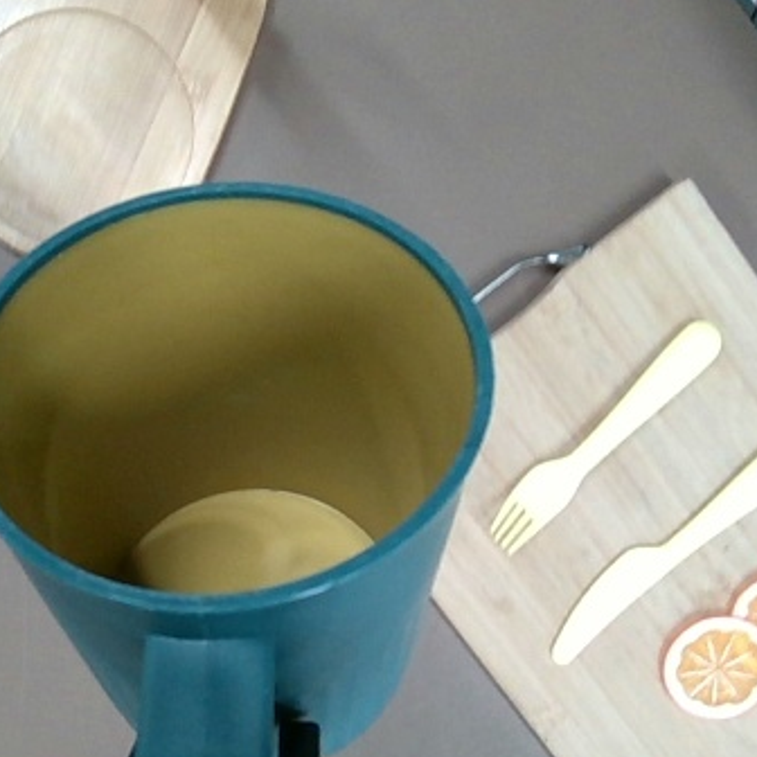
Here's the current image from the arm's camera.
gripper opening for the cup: 0.071 m
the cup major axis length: 0.102 m
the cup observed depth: 0.181 m
